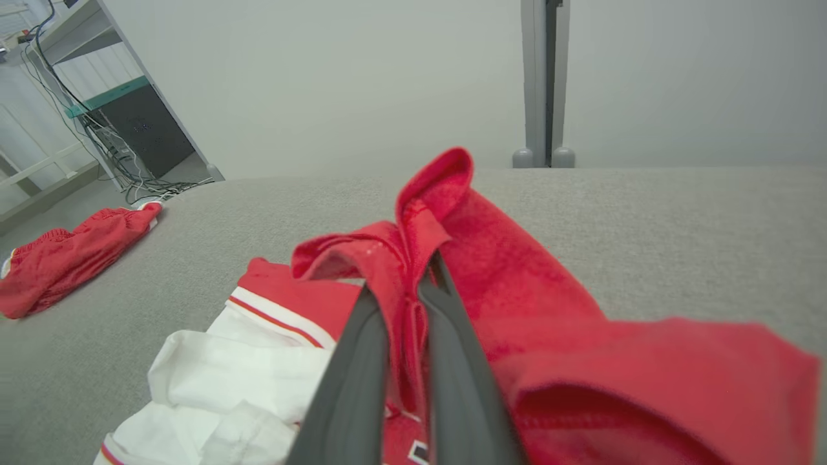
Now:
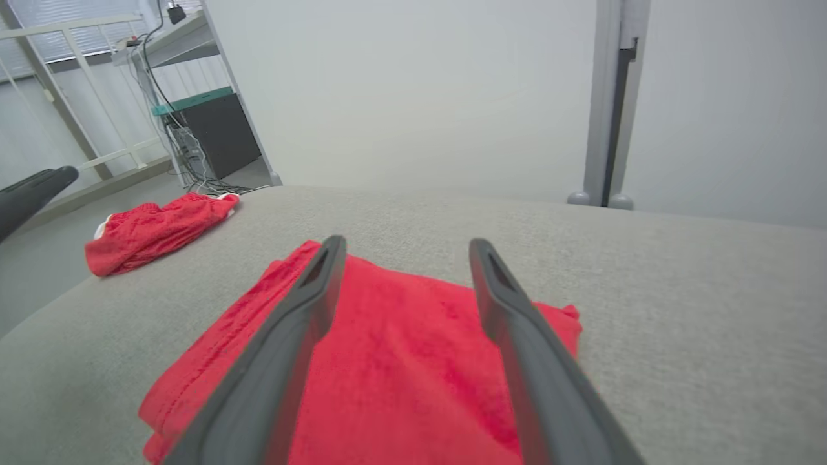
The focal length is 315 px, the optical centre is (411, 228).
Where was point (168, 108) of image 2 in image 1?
[82, 109]
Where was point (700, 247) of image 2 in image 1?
[628, 203]
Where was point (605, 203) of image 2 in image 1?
[548, 157]
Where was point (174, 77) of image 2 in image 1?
[87, 69]
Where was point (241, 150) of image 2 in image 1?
[174, 143]
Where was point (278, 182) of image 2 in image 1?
[217, 175]
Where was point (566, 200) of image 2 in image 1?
[510, 159]
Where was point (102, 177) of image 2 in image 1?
[29, 193]
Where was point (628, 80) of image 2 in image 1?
[558, 27]
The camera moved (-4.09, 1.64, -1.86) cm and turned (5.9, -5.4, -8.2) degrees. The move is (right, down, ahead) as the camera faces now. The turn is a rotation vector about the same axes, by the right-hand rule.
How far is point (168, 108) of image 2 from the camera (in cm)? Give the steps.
Match in image 1: (82, 109)
Lens distortion: too large to triangulate
Depth by eye ~ 175.3 cm
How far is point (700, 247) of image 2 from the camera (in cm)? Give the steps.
Match in image 1: (628, 203)
Lens distortion: too large to triangulate
Depth by eye ~ 25.3 cm
